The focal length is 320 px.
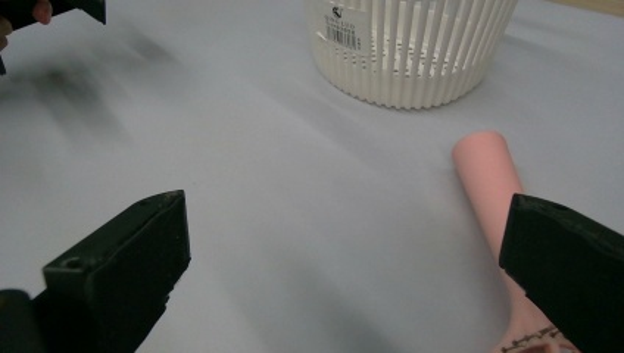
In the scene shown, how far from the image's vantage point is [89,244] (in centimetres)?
6.1

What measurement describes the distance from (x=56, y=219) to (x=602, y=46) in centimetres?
43.6

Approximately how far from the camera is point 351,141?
22.7 centimetres

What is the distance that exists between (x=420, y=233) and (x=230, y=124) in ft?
0.538

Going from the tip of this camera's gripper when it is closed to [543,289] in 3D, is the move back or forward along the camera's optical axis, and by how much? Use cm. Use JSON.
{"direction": "back", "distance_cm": 3.6}

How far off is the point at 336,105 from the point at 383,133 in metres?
0.048

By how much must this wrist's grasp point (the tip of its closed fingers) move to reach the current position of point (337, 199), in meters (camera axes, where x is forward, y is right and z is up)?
(0.086, 0.007, -0.008)

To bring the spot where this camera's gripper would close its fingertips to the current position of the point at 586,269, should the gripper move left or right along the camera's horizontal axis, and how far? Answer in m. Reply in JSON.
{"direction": "right", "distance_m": 0.048}

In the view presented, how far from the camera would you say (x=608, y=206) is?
17.5 cm

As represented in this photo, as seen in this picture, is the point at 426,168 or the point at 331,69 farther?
the point at 331,69

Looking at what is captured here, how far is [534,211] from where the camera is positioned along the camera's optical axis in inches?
3.02

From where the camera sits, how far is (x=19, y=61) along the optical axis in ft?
1.210

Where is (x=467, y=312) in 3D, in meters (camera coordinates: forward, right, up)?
(0.150, 0.074, -0.064)

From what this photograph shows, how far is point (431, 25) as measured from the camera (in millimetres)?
184

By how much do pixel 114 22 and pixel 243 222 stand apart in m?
0.374

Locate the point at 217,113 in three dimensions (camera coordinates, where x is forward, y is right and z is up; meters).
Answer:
(0.265, -0.078, 0.052)

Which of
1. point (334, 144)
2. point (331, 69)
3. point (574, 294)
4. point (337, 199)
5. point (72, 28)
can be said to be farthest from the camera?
point (72, 28)

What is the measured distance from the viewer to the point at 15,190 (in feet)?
0.782

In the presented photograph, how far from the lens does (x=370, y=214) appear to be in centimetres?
19.0

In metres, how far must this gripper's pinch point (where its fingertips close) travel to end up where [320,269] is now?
0.074

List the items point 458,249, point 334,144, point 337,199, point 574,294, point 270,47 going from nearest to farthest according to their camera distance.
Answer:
1. point 574,294
2. point 458,249
3. point 337,199
4. point 334,144
5. point 270,47

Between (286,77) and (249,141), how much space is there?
8.1 centimetres

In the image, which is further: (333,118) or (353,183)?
(333,118)

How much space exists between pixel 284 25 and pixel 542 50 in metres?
0.243

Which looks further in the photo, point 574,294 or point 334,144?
point 334,144

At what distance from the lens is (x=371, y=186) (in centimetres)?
20.2

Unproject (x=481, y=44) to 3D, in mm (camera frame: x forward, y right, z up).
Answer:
(205, 110, 85)
